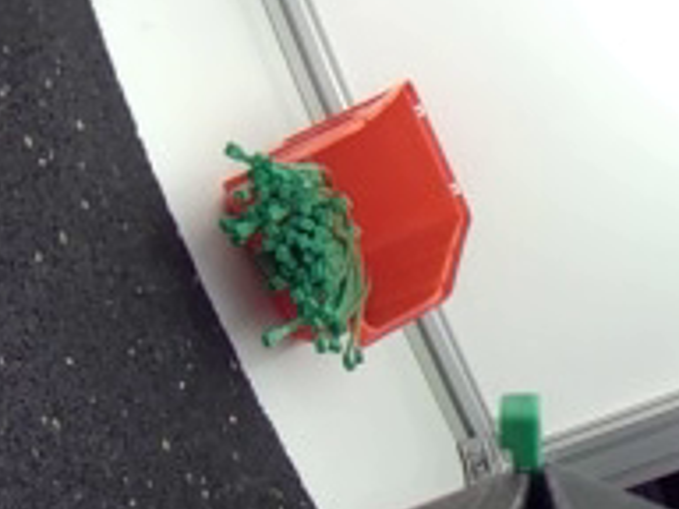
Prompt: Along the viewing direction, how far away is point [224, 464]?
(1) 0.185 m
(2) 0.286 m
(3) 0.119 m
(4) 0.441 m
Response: 4

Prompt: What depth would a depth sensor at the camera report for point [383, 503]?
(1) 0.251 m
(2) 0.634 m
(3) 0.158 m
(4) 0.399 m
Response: 2

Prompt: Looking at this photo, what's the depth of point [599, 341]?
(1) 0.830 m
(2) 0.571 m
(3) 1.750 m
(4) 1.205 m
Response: 1

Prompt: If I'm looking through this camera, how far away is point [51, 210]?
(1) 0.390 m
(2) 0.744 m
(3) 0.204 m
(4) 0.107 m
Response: 1

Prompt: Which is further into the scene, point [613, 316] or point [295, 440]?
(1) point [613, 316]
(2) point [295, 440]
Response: 1

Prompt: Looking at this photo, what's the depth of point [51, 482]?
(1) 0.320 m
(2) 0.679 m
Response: 1

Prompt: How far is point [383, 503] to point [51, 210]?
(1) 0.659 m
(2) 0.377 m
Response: 2

